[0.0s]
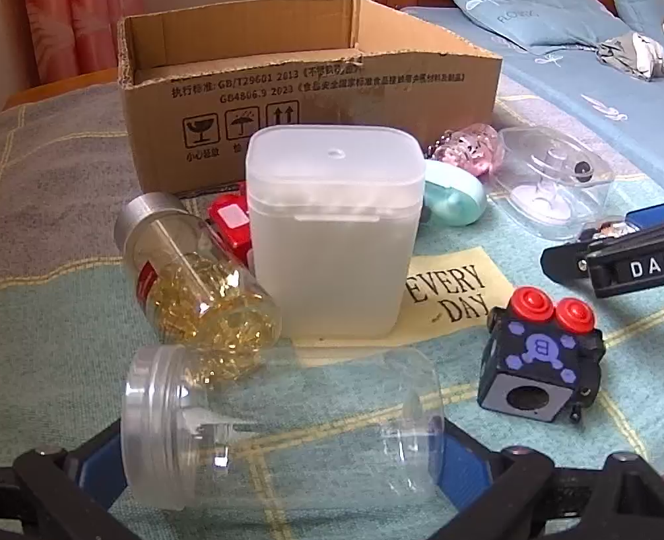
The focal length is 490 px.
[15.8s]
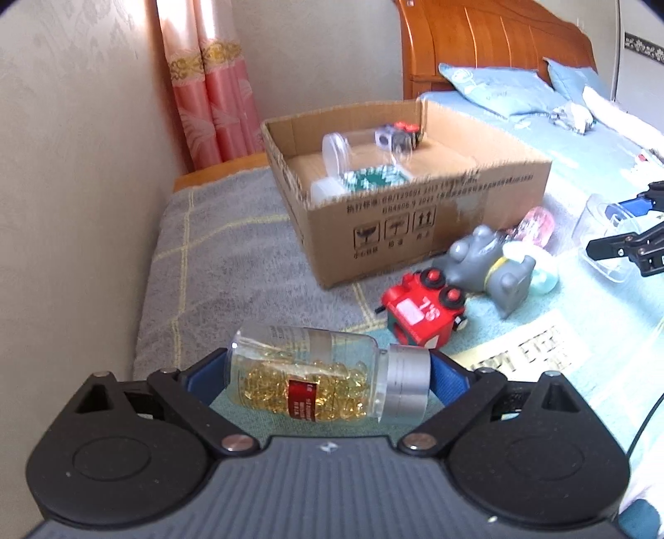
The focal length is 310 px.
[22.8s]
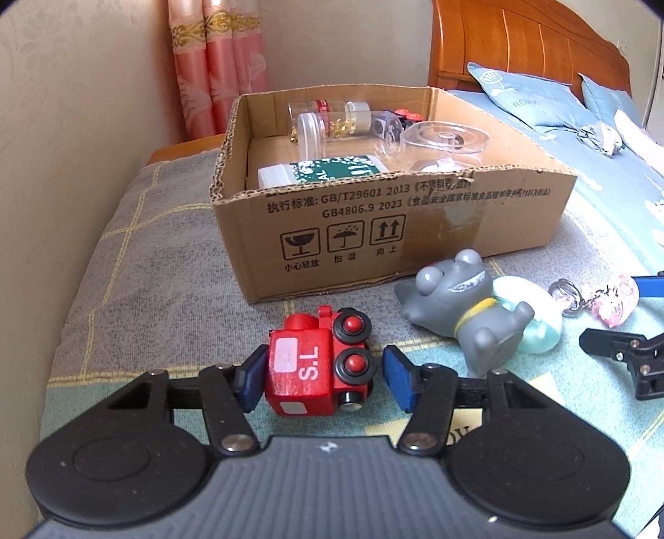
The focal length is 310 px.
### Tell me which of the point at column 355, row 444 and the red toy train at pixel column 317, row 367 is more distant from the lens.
The red toy train at pixel column 317, row 367 sits farther back.

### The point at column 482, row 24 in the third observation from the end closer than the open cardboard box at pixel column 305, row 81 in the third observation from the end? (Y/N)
N.

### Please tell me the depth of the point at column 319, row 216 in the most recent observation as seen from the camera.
Roughly 15.1 centimetres.

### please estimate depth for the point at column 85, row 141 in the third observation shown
Its depth is about 23.2 centimetres.

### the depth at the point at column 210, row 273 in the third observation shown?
Around 20.8 centimetres.

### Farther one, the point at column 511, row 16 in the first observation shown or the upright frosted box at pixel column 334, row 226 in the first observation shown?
The point at column 511, row 16 in the first observation shown.

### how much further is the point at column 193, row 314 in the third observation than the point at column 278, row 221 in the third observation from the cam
The point at column 193, row 314 in the third observation is 3.7 centimetres farther back.

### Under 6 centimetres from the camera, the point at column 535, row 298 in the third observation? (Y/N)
N.

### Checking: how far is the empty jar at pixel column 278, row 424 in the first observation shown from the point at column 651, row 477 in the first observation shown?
They're about 8.8 centimetres apart.

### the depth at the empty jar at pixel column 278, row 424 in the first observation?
It's about 11.7 centimetres away.

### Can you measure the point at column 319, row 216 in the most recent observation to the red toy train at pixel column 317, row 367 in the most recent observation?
roughly 7.2 centimetres

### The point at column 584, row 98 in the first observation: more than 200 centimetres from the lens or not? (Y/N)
N.

